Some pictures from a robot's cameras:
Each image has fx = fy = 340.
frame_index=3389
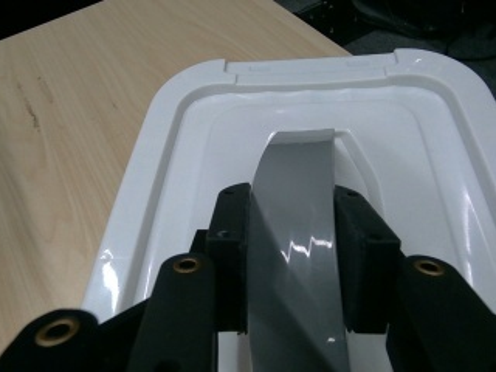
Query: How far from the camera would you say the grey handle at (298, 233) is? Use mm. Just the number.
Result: 83
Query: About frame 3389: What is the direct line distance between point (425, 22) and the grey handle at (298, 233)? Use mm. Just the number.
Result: 1722
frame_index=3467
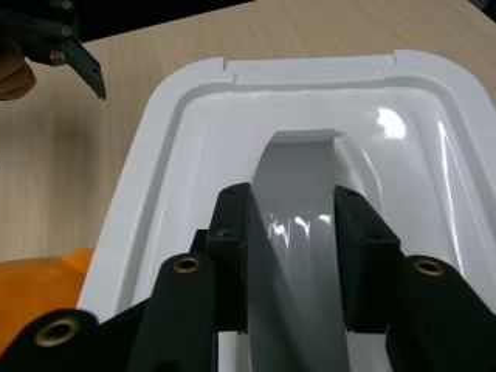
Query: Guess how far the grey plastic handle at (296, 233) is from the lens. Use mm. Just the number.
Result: 84
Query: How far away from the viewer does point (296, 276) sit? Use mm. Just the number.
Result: 79
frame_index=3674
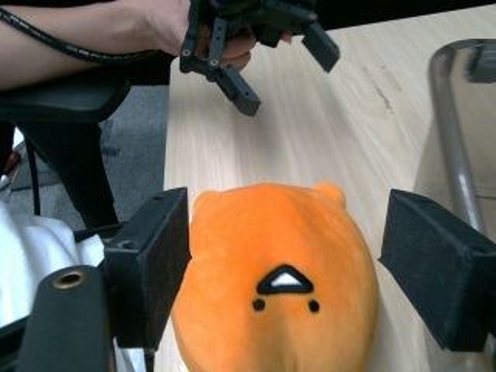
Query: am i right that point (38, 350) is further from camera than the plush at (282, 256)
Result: No
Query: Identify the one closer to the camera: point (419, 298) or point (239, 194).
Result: point (419, 298)
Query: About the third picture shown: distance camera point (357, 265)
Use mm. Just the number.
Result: 186
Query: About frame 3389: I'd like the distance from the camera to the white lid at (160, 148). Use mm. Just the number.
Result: 169
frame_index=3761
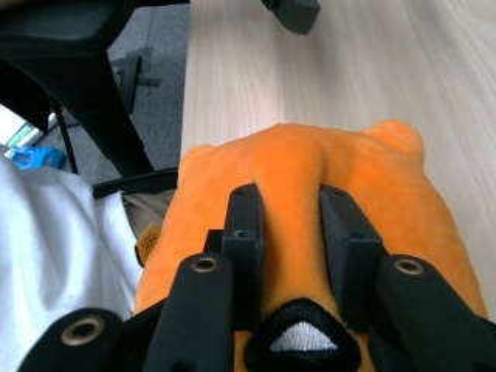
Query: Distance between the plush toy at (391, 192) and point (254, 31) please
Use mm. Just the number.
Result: 251
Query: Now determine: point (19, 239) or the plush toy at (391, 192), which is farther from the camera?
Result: point (19, 239)
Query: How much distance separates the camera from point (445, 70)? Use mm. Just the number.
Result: 234
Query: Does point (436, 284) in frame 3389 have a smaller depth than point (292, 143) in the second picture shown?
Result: Yes
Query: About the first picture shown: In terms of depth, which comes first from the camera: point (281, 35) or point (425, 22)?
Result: point (281, 35)
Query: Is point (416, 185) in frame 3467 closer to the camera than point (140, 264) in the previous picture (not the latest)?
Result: No
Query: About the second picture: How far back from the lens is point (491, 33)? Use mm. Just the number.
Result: 383
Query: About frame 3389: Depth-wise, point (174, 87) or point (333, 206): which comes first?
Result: point (333, 206)
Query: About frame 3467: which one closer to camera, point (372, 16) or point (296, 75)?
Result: point (296, 75)
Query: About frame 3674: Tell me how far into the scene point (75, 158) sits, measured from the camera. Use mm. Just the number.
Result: 479
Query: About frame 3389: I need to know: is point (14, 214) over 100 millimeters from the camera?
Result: Yes
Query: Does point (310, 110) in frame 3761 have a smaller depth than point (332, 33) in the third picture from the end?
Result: Yes
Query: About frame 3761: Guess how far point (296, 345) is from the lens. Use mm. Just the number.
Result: 67
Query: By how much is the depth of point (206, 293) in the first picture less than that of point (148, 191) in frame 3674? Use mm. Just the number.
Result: 1214
